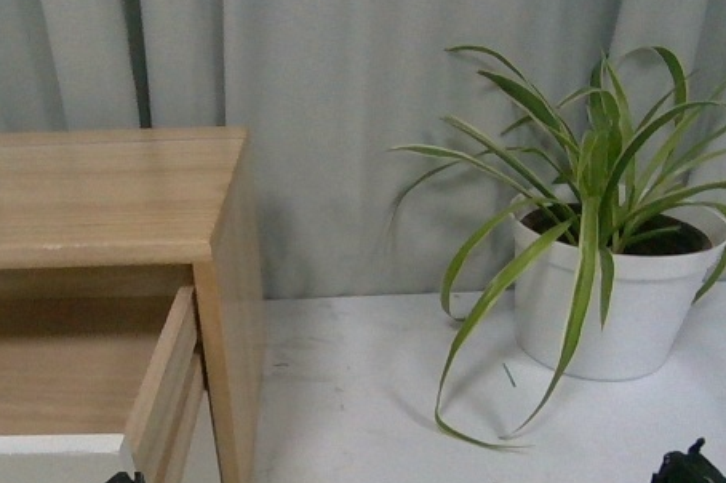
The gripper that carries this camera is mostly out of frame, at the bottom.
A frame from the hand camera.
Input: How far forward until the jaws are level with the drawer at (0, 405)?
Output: 206 millimeters.
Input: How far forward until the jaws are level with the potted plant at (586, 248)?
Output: 378 millimeters.
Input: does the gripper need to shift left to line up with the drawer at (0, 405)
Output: Yes.
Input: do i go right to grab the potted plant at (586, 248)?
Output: Yes.
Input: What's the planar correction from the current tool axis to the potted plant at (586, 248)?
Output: 195 millimeters right, then 118 millimeters down.
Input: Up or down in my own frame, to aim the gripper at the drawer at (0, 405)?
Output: Down.
